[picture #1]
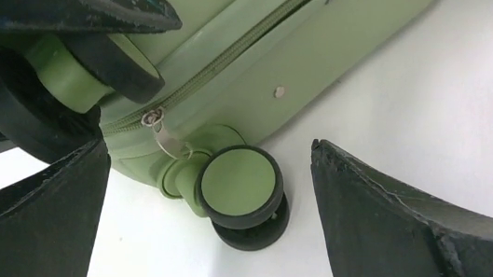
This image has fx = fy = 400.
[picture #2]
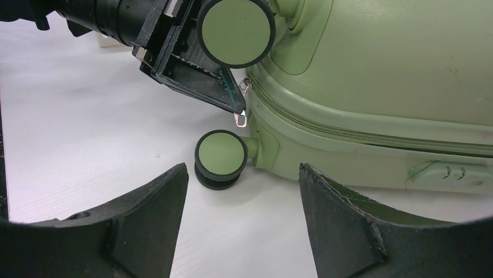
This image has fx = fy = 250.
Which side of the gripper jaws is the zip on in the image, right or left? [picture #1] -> Left.
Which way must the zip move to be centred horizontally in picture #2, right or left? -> Left.
